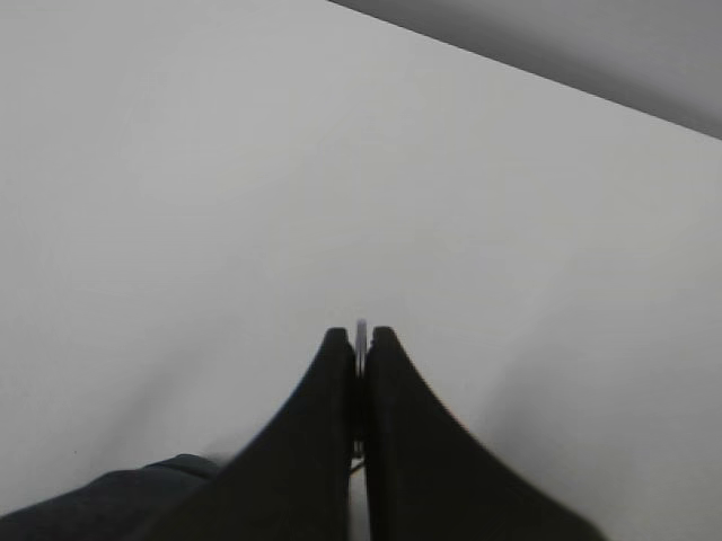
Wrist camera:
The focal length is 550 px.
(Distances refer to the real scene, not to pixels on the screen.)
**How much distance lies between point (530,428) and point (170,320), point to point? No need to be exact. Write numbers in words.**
One hundred eighty-one millimetres.

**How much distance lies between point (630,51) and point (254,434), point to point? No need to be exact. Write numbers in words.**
Two hundred sixty-six millimetres.

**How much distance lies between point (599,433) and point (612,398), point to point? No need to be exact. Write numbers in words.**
Fifteen millimetres.

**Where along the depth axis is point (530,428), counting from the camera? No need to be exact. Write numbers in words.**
Two hundred twenty-seven millimetres.

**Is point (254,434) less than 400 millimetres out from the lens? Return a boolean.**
True

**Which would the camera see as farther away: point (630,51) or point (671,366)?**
Point (630,51).

